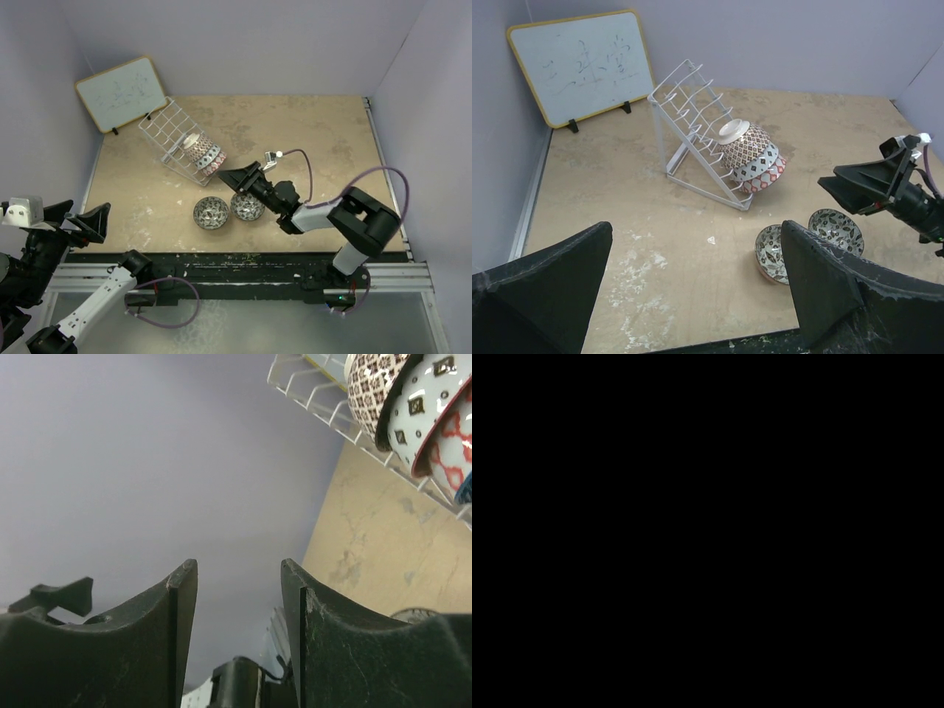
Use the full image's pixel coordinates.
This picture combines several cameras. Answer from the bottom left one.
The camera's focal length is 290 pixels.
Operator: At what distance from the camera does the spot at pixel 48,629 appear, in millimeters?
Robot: 40 millimeters
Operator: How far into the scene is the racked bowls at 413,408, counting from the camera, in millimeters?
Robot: 178 millimeters
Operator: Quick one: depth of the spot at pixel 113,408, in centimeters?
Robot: 63 centimeters
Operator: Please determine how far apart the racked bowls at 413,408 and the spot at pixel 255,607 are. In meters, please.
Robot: 0.62 meters
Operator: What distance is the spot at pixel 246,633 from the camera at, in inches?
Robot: 29 inches
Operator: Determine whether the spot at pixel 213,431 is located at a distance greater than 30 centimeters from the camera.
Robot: yep
